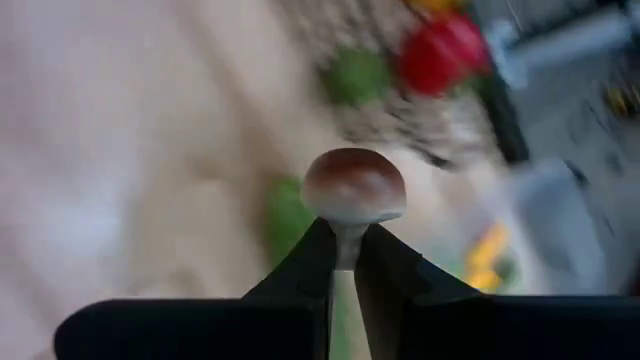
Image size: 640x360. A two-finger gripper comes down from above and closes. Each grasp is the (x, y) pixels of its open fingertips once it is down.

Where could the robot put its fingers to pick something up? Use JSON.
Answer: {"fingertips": [[325, 47], [365, 118]]}

